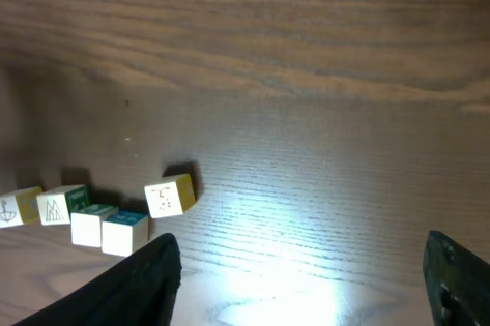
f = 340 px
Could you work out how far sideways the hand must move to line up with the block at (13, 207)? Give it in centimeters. left: 26.8 centimeters
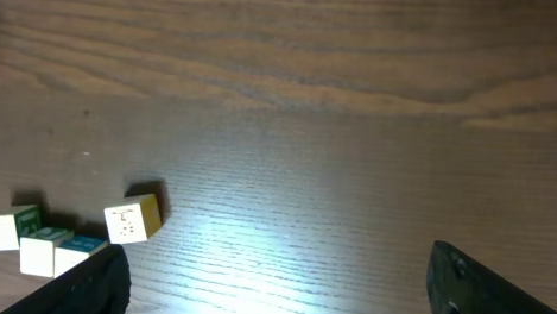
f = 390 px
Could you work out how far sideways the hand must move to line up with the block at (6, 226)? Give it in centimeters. left: 21.8 centimeters
